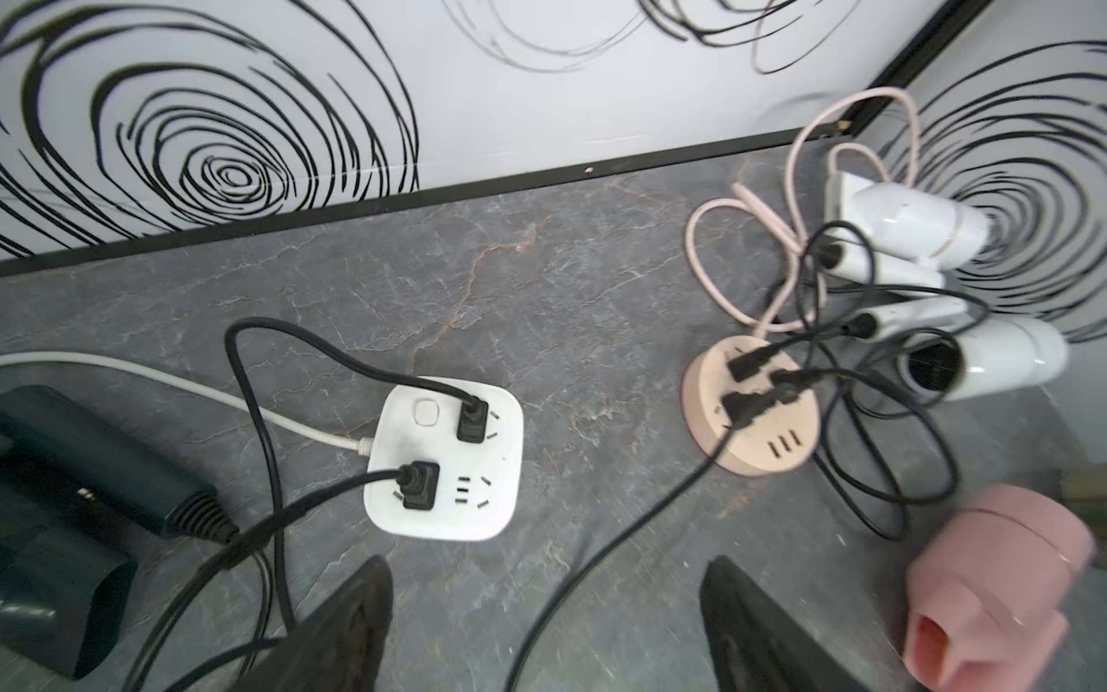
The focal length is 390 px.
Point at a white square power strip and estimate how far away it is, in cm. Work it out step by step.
Pixel: (470, 512)
Edge pixels: (371, 449), (521, 469)
Apparent span = √((521 − 371)² + (469 − 449)²) = 151 px
Actual span ≈ 9.9 cm
Distance = focal length × actual span ÷ apparent span = 390 × 9.9 ÷ 151 = 25.6 cm
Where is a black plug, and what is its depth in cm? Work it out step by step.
Pixel: (474, 409)
Edge pixels: (469, 442), (476, 397)
Apparent span = √((476 − 469)² + (442 − 397)²) = 46 px
Actual span ≈ 2.9 cm
Distance = focal length × actual span ÷ apparent span = 390 × 2.9 ÷ 46 = 24.6 cm
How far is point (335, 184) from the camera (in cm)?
35.7
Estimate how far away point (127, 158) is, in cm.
28.1
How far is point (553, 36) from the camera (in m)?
0.321
